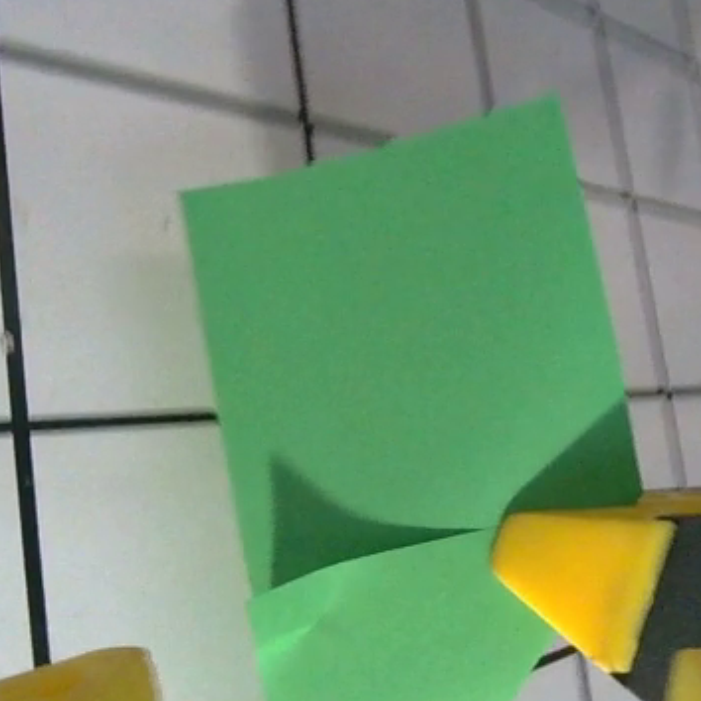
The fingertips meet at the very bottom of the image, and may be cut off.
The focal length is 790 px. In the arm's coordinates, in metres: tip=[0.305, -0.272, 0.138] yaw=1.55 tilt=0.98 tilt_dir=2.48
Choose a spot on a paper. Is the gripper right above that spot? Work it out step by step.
Paper: pixel (402, 381)
Where the gripper would land: (47, 651)
Offset right in the picture ~ 0.051 m
Offset up in the picture ~ 0.062 m
Picture right, in the arm's axes = (cos(yaw), sin(yaw)) = (cos(1.55), sin(1.55)) = (0.021, 1.000)
Picture up, in the arm's axes = (-sin(yaw), cos(yaw)) = (-1.000, 0.021)
Move = offset right * picture right + offset up * picture up = 0.051 * (0.021, 1.000) + 0.062 * (-1.000, 0.021) = (-0.061, 0.052) m
Goal = tip + move = (0.305, -0.272) + (-0.061, 0.052) = (0.244, -0.220) m
Length of the move = sqrt((-0.061)**2 + 0.052**2) = 0.080 m
Lined up (within 0.02 m)? 0.080 >= 0.02, so no
